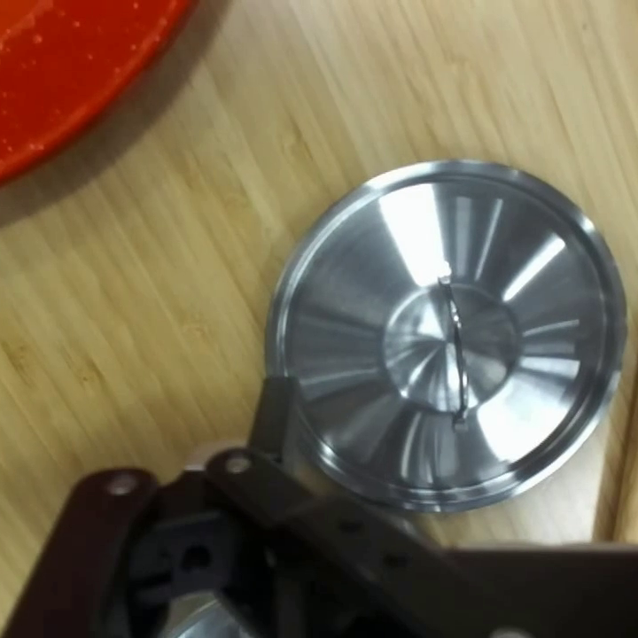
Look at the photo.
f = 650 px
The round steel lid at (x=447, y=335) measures 121 mm across.
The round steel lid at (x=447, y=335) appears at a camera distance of 218 mm.
